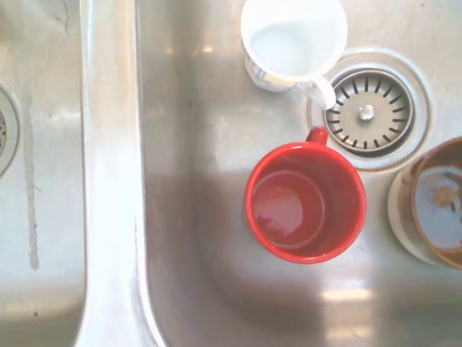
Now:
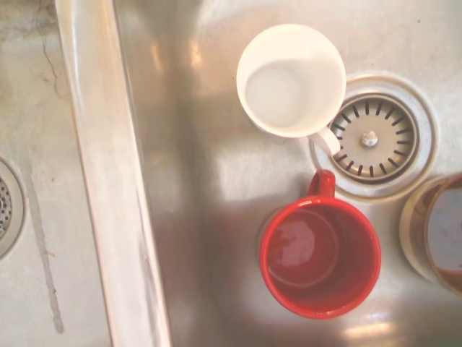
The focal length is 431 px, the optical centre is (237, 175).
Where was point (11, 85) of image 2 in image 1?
[24, 21]
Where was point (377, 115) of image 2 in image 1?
[375, 92]
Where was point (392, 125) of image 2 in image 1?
[389, 103]
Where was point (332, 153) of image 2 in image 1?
[327, 107]
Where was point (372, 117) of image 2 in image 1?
[371, 94]
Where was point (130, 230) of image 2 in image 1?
[119, 100]
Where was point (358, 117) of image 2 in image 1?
[357, 93]
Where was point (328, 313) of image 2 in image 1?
[309, 259]
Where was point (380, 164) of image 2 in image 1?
[375, 140]
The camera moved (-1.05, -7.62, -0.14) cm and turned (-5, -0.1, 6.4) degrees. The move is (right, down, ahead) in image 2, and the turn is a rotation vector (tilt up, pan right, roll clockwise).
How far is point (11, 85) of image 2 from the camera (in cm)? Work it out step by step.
Same point in image 1: (24, 21)
Lens distortion: small
Without the rotation = (24, 21) rotated by (5, 0.1, -6.4) degrees = (-1, 3)
Parallax in y = 3 - 85 = -82 px
Pixels from centre = 3 - 175 = -172 px
Depth = (focal length * move down - pixels from centre * move ahead) / parallax = (431 * (-7.62) - (-172) * (-0.14)) / (-82) = (-3284.22 - 24.08) / (-82) = -3308.3 / (-82) = 40.3 cm
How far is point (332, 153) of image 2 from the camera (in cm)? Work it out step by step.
Same point in image 1: (327, 107)
Lens distortion: small
Without the rotation = (327, 107) rotated by (5, 0.1, -6.4) degrees = (319, 58)
Parallax in y = 58 - 153 = -95 px
Pixels from centre = 58 - 175 = -117 px
Depth = (focal length * move down - pixels from centre * move ahead) / parallax = (431 * (-7.62) - (-117) * (-0.14)) / (-95) = (-3284.22 - 16.38) / (-95) = -3300.6 / (-95) = 34.7 cm
